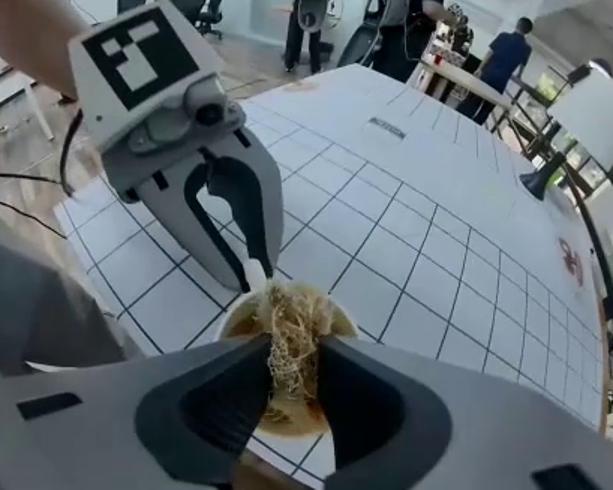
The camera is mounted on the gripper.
Question: closer to camera: pixel <453, 343> or pixel <290, 41>?
Answer: pixel <453, 343>

Question: Camera-to-pixel <285, 367> range? Report lengths in inches.
Answer: 4

Question: Please tell me the depth of pixel <316, 207> as seen from the camera. Report lengths in inches.
Answer: 12

Question: How far from the camera would you say pixel <432, 69> is? Report lengths in inches.
Answer: 49

Question: how far away is pixel <204, 99> from the camera in this shot
Report lengths in inches.
Answer: 4

